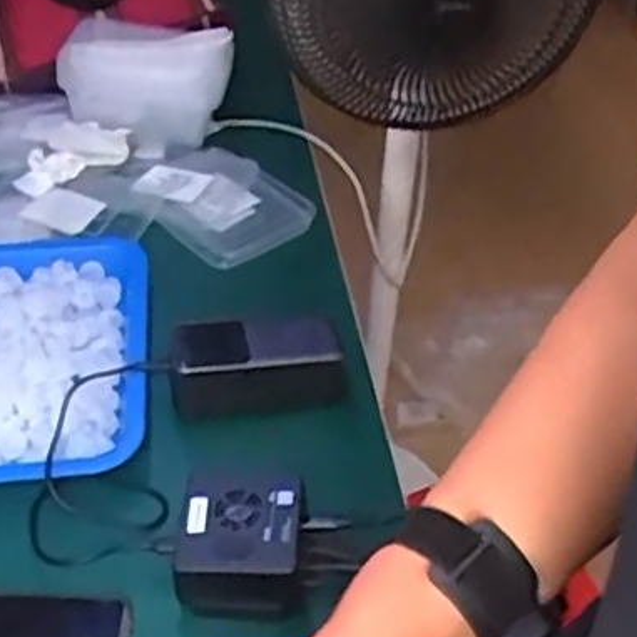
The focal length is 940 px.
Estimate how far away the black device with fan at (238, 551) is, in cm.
59.9
